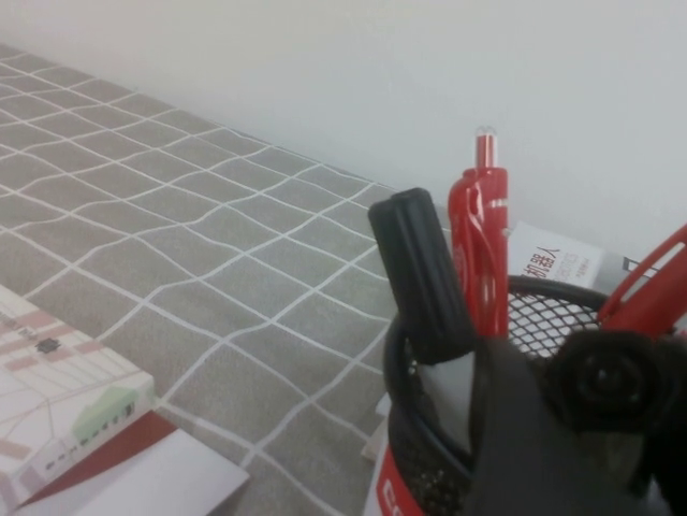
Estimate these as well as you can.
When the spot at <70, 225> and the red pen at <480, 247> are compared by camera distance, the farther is the spot at <70, 225>.
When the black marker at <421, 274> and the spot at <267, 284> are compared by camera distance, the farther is the spot at <267, 284>.
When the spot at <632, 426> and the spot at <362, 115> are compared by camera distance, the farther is the spot at <362, 115>.
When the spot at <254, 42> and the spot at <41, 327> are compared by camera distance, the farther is the spot at <254, 42>.
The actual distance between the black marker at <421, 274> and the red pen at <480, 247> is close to 27 mm.
